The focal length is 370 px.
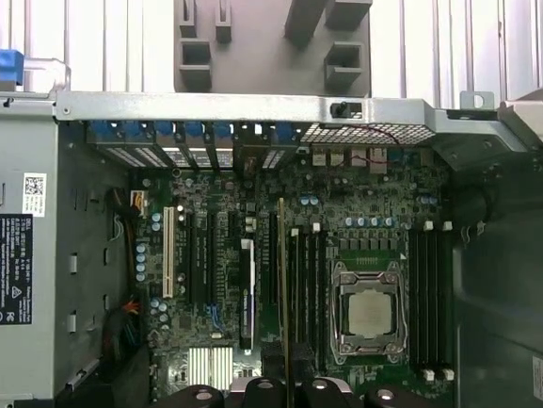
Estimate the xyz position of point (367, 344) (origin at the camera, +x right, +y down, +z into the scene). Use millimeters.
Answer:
(96, 140, 370)

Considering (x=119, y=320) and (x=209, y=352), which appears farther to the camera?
(x=209, y=352)

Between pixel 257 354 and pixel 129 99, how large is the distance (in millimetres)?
263

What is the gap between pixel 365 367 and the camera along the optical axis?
1.221 feet

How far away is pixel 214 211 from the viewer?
1.211ft

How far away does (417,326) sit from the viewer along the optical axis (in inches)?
14.93

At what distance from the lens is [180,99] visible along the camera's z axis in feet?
0.724

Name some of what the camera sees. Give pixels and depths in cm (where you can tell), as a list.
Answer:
- ram (283, 286)
- processor socket (366, 310): 37.0 cm

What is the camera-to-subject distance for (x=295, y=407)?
0.118m

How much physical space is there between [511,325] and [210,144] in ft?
0.929

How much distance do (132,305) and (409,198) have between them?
29.1 centimetres

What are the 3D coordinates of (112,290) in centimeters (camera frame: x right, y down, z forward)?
(-13.7, 7.5, 31.4)

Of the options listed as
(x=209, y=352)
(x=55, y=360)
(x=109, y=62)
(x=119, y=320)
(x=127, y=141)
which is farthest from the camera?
(x=109, y=62)

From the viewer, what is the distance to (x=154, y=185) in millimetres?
365

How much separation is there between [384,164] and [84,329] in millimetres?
289

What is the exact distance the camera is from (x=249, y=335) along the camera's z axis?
0.354 meters

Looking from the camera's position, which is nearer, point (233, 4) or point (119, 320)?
point (119, 320)

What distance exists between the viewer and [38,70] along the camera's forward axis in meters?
0.245
